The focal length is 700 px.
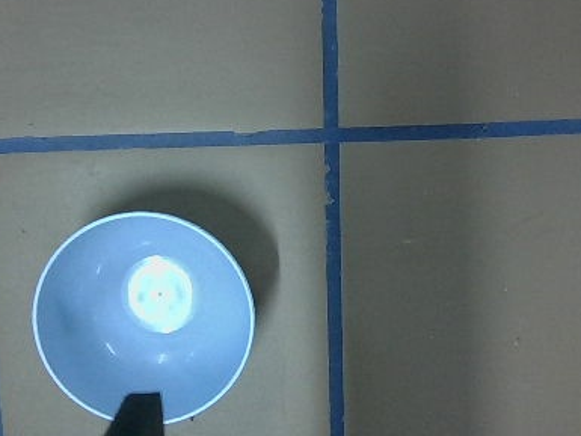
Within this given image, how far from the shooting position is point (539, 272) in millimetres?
481

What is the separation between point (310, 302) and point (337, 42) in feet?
0.582

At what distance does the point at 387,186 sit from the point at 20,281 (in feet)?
0.857

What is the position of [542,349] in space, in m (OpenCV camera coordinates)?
(0.176, 0.091, 0.492)

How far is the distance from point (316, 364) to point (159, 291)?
0.121m

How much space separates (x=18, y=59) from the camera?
1.495 ft

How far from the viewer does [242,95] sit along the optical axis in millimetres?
459

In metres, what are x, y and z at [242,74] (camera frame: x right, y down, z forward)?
(-0.032, -0.094, 0.456)

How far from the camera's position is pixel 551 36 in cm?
44.9

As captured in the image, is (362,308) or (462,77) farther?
(362,308)

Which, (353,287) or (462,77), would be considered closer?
(462,77)

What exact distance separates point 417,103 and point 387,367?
0.607 feet

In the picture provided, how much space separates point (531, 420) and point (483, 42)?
0.266 meters

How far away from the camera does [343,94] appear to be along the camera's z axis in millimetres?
458

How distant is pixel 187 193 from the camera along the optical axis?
0.475m

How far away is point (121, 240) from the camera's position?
0.459m

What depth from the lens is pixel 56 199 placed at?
1.564 feet

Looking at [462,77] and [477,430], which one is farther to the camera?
[477,430]

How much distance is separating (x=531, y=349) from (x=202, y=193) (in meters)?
0.253

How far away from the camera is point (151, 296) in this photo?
48.2cm

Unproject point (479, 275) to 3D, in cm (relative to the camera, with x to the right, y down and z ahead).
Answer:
(12.9, 3.9, 48.2)
